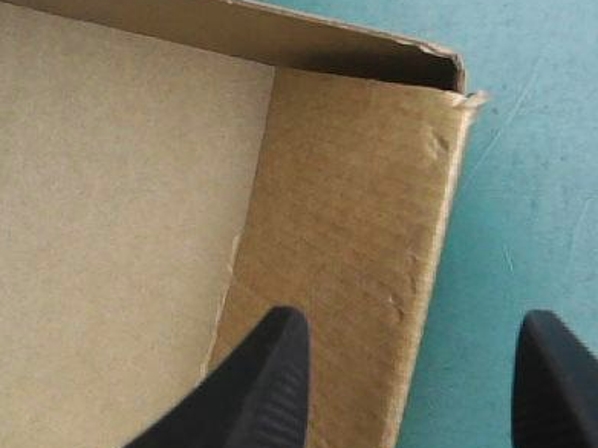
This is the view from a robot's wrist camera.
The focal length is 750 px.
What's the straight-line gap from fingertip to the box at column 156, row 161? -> 7.6 in
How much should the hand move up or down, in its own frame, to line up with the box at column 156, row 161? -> 1.1 in down
